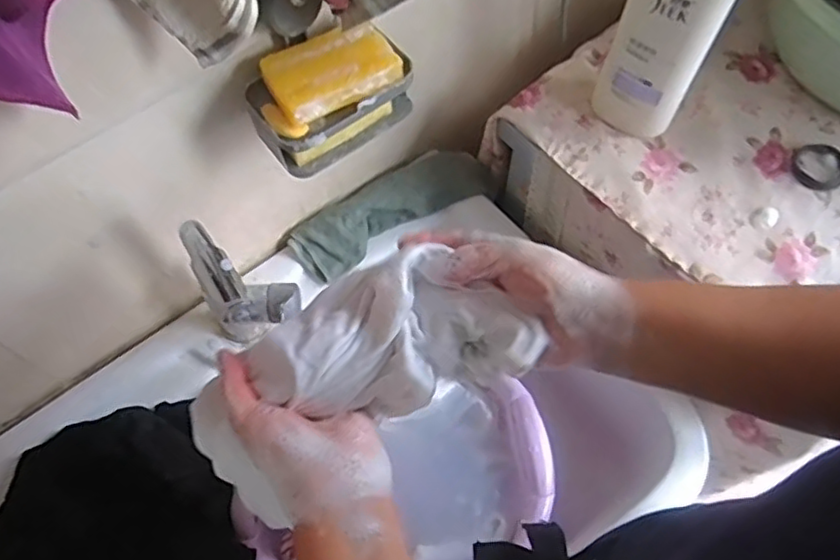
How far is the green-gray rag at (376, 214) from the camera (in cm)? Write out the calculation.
Edges: (295, 260), (478, 162)
Physical size: about 25.2 cm
Size in pixels = sqrt((478 - 295)^2 + (260 - 162)^2) = 208 px
Focal length: about 650 px
Depth = focal length * physical size / size in pixels = 650 * 25.2 / 208 = 78.8 cm
